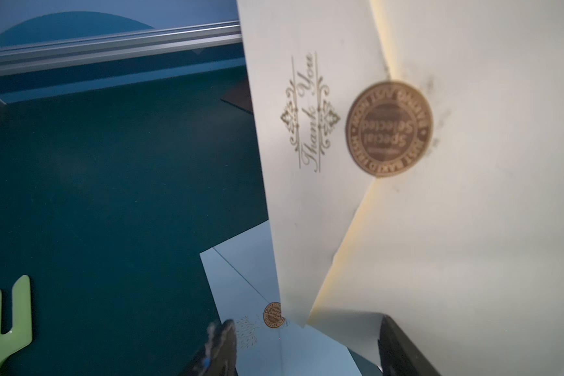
Would someone who claims the gold seal at 390,118 lies right of the image centre be mistaken?
no
After a pan to centre the gold seal at 390,118 that stops halfway, on which side of centre does the gold seal at 390,118 remain, right or left?
right
